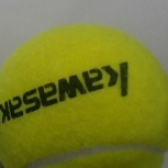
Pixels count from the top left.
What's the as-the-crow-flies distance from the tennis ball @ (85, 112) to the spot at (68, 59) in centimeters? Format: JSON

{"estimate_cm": 1.3}

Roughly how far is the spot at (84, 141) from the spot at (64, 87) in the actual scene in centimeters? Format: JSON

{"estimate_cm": 1.3}

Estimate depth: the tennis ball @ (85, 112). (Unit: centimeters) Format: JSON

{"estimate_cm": 5.5}

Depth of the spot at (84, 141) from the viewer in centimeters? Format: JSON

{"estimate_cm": 5.5}

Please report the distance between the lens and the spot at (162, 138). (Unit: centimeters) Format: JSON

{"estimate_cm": 6.3}

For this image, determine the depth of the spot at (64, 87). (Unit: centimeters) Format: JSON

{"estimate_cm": 5.5}

